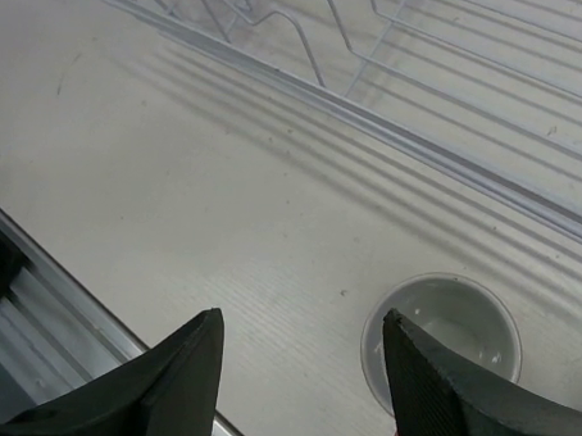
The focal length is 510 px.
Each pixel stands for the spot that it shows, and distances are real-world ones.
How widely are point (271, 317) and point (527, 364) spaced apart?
0.16 metres

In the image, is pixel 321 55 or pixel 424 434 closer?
pixel 424 434

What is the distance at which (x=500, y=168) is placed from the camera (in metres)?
0.30

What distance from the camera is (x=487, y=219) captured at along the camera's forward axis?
0.30 meters

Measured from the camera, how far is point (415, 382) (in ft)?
0.35

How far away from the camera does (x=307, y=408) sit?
310 mm

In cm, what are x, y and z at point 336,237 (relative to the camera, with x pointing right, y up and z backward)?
(3.0, -1.3, -33.1)

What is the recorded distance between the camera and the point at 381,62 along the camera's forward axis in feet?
1.16

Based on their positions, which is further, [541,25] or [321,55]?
[321,55]

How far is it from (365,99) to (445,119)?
0.185ft

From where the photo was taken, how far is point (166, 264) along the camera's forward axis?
372 mm

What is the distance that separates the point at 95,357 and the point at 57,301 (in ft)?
0.20

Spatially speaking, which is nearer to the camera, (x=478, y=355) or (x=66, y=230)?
(x=478, y=355)

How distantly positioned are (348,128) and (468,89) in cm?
8.1

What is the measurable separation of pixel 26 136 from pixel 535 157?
1.363ft

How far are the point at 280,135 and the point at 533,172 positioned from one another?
17.0 cm

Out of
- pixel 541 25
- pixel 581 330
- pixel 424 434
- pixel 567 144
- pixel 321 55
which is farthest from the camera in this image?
pixel 321 55

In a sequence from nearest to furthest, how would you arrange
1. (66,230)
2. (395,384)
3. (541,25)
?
(395,384)
(541,25)
(66,230)

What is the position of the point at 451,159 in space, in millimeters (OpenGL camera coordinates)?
(101, 36, -316)

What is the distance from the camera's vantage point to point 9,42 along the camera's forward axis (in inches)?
19.61

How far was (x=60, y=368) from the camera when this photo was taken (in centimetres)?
37.8

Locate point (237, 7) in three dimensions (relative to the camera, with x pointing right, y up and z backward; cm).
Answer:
(-4.2, 16.6, -40.8)

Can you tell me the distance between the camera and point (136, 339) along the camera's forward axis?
0.36m
